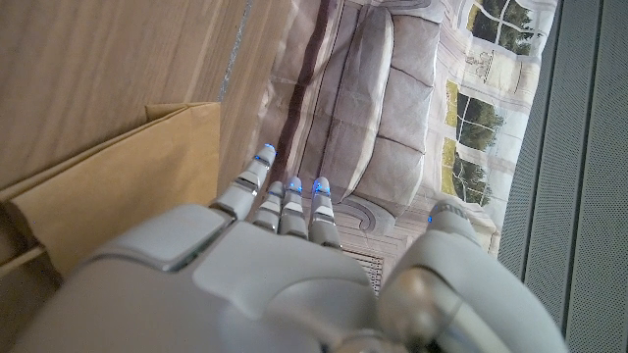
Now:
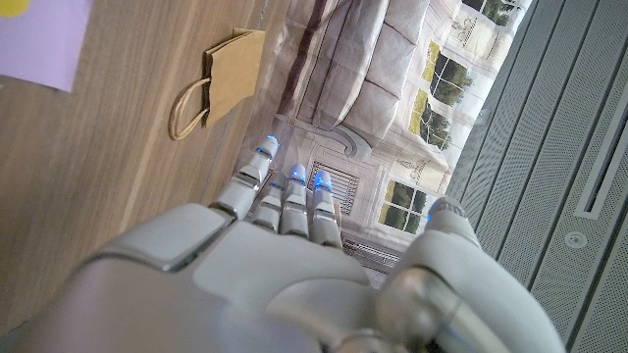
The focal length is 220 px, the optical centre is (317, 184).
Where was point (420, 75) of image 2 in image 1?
[443, 121]
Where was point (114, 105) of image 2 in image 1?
out of view
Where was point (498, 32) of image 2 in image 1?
[522, 63]
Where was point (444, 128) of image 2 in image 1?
[480, 179]
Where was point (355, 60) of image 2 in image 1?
[362, 113]
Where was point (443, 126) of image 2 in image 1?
[478, 177]
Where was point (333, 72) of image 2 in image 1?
[335, 131]
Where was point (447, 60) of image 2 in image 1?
[469, 99]
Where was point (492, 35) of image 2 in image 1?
[515, 67]
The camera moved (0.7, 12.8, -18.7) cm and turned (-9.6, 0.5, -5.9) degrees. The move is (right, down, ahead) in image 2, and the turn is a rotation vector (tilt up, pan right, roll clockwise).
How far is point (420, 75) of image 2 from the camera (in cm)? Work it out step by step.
In image 1: (443, 121)
Lens distortion: small, but non-square pixels can throw off triangulation
Depth by eye ≈ 78.5 cm
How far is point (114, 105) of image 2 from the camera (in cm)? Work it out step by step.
In image 1: out of view, so can't triangulate
Depth by eye ≈ 17.3 cm
